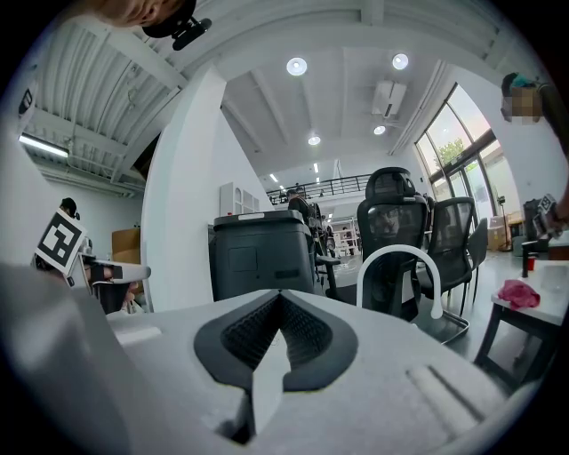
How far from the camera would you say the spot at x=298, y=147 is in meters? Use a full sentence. The distance from the camera to the spot at x=298, y=147 comes out to 5.2 m.
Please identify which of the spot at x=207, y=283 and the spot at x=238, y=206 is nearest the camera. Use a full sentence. Comparing the spot at x=207, y=283 and the spot at x=238, y=206, the smaller distance from the camera belongs to the spot at x=207, y=283.
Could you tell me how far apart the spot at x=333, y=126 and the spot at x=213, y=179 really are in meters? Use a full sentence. Taking depth into account, the spot at x=333, y=126 and the spot at x=213, y=179 are 4.9 m apart.
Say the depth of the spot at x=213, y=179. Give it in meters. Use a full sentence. The spot at x=213, y=179 lies at roughly 1.9 m from the camera.
